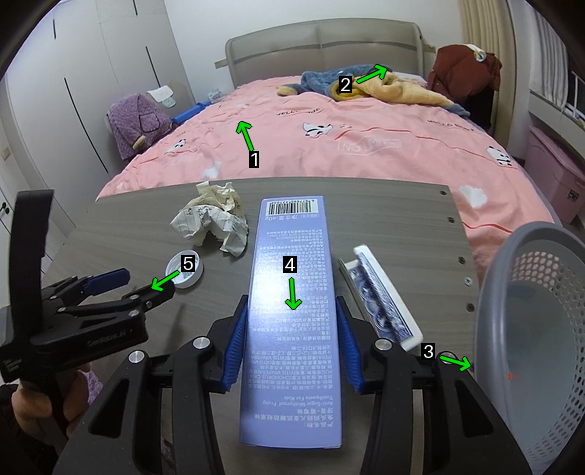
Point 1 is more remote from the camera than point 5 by 0.570 m.
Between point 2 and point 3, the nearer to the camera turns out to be point 3.
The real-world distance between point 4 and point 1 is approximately 0.797 m.
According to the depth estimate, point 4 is 0.105 m from the camera.
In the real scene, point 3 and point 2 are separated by 1.415 m, point to point.
